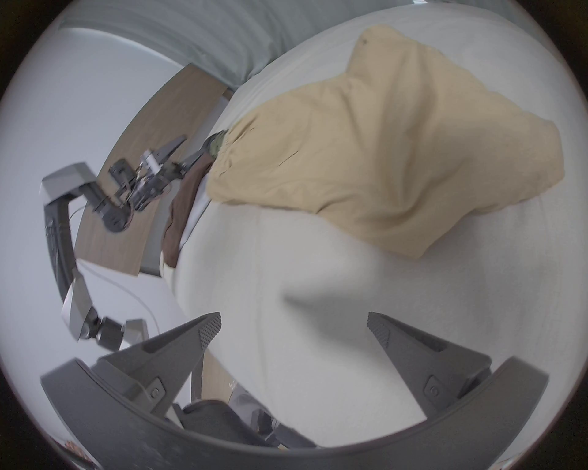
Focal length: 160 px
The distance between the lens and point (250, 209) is 240 mm.
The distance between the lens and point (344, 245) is 128 mm.
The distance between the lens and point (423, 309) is 78 mm.
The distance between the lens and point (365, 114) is 144 mm.
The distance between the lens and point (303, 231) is 161 mm.
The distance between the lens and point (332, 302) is 120 mm.
